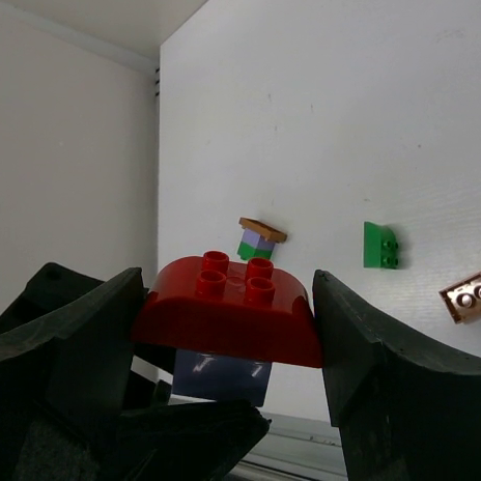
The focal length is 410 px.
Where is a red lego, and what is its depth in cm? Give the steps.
Position in the image: (211, 304)
Edge pixels: (149, 292), (313, 317)
Apparent size = sqrt((313 - 149)**2 + (317 - 292)**2) = 166 px
True size ~ 5.2 cm
Depth = focal length * true size / apparent size = 410 * 5.2 / 166 = 12.8 cm
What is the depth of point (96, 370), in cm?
10.3
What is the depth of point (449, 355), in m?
0.075
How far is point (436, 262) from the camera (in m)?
0.386
